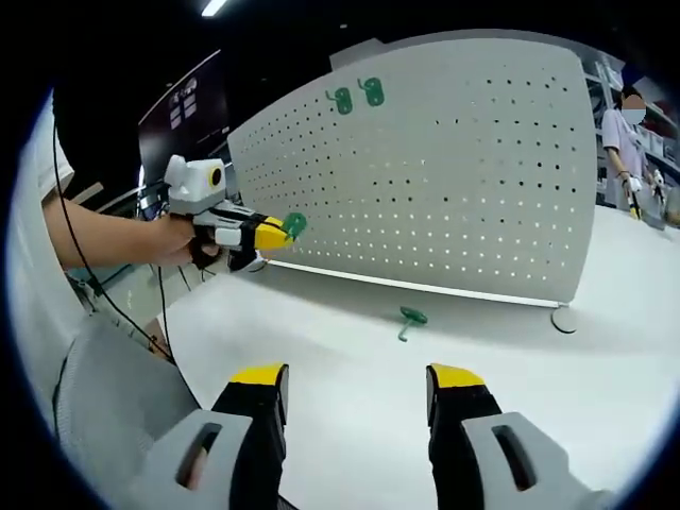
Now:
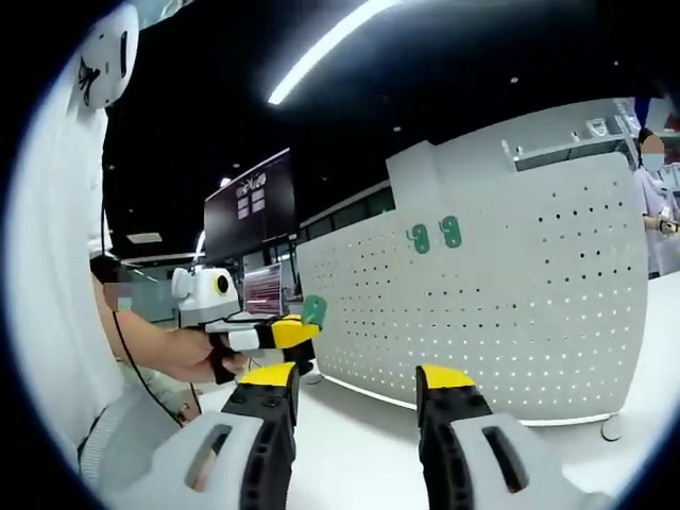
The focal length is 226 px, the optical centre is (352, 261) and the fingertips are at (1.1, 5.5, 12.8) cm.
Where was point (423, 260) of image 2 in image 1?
[346, 121]
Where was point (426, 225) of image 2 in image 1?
[349, 88]
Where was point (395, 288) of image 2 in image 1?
[320, 152]
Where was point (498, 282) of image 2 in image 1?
[424, 145]
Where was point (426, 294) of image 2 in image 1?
[351, 154]
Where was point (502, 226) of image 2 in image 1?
[427, 88]
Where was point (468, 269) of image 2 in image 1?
[392, 128]
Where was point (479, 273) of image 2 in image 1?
[405, 133]
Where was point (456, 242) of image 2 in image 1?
[378, 101]
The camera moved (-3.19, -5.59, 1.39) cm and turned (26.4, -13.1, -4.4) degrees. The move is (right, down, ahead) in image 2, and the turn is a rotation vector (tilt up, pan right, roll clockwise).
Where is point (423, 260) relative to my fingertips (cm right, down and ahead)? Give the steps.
Same point in image 1: (346, 121)
Lens distortion: too large to triangulate
Depth by eye: about 33.1 cm
Right of the camera: about 10.7 cm
Down from the camera: about -0.1 cm
From the fingertips = (right, down, depth) - fingertips = (10.7, -0.1, 33.1) - (1.1, 5.5, 12.8) = (9.6, -5.6, 20.3) cm
Between the fingers? no
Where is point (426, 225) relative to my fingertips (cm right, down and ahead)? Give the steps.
Same point in image 1: (349, 88)
Lens distortion: too large to triangulate
Depth by eye: about 32.1 cm
Right of the camera: about 11.0 cm
Down from the camera: about -5.3 cm
From the fingertips = (right, down, depth) - fingertips = (11.0, -5.3, 32.1) - (1.1, 5.5, 12.8) = (9.9, -10.8, 19.3) cm
Between the fingers? no
